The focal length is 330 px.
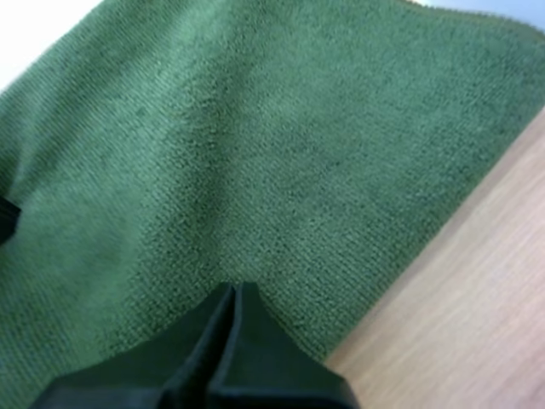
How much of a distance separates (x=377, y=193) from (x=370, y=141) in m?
0.022

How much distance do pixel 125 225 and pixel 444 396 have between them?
5.17 inches

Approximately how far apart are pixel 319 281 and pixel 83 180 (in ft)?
0.356

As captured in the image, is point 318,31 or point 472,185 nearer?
point 472,185

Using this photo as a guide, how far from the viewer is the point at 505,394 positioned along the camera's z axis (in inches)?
4.23

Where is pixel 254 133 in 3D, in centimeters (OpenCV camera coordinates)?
(-0.9, -3.0, 13.5)

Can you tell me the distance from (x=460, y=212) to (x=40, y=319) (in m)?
0.165

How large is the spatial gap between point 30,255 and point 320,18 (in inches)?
6.31

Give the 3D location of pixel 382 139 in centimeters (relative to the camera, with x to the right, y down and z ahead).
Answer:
(4.1, -2.6, 12.7)

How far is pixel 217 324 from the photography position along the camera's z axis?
0.278 feet

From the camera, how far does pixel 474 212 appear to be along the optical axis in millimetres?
125

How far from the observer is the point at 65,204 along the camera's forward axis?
13.9 centimetres

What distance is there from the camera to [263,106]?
0.449 feet

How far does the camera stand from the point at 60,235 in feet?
0.441

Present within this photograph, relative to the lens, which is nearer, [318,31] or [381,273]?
[381,273]

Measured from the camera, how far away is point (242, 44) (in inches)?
5.64

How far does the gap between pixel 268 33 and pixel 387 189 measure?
8.7cm

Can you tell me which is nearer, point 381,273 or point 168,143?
point 381,273

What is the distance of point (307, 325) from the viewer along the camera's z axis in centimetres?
11.1

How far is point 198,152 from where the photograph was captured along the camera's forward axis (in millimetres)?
132

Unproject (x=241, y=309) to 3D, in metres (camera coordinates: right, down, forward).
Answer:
(-0.010, 0.029, 0.093)
